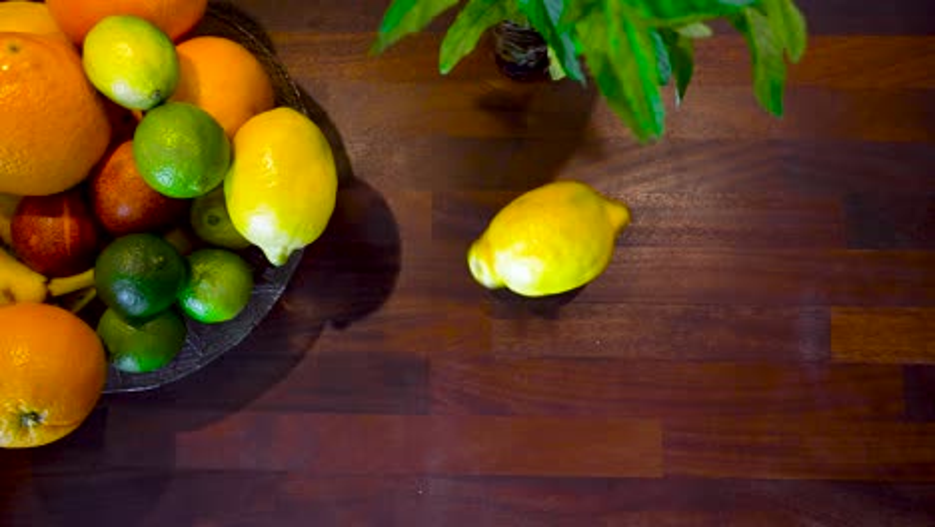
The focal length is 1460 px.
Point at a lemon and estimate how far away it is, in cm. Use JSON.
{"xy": [548, 240], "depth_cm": 82.4}
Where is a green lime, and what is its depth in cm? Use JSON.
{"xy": [180, 150], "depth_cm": 75.4}
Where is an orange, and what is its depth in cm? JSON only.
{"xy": [222, 80], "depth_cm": 80.4}
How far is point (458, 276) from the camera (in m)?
0.905
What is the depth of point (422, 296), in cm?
90.5
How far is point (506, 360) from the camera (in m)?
0.902
